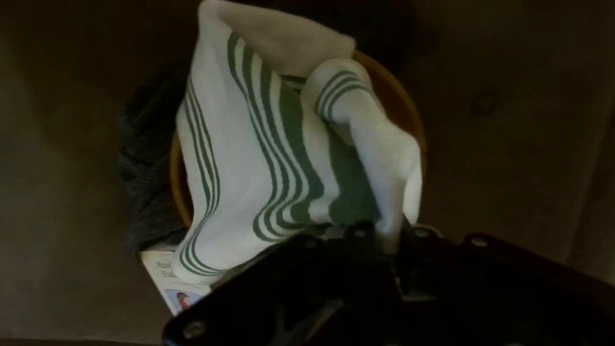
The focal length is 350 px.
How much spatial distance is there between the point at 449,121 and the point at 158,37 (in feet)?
1.322

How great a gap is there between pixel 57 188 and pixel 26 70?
0.545 feet

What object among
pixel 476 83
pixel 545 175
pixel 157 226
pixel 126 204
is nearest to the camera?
pixel 545 175

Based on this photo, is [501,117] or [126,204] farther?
[126,204]

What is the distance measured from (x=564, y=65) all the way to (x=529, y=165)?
0.332ft

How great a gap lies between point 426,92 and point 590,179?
193 millimetres

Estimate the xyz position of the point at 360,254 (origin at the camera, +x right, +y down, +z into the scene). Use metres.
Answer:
(0.016, 0.025, 0.110)

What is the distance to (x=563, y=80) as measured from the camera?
0.342 m

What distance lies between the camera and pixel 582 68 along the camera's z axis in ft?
1.100

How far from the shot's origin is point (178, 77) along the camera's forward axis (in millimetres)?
419

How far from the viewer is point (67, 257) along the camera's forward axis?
20.72 inches

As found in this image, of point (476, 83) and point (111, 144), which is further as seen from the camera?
point (111, 144)

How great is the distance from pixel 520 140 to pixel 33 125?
2.017ft

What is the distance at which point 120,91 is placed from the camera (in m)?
0.494

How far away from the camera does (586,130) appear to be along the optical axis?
336 mm

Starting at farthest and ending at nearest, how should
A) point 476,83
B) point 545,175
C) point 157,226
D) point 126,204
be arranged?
point 126,204 → point 157,226 → point 476,83 → point 545,175

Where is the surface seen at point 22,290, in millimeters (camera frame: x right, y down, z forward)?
(-433, 175, 533)

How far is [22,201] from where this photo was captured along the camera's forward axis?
0.507 meters

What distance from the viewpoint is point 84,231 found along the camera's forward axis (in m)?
0.520

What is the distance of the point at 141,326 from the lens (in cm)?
56.8

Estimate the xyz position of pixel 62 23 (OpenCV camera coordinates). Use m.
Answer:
(-0.335, -0.205, 0.477)

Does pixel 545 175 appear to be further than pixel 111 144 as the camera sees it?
No

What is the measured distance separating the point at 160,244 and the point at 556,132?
1.578 ft
